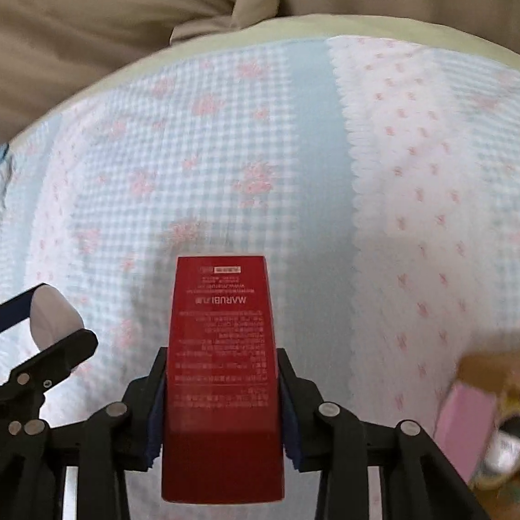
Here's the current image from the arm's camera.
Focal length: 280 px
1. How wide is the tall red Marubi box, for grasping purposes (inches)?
A gripper closing on the tall red Marubi box needs an opening of about 1.6 inches.
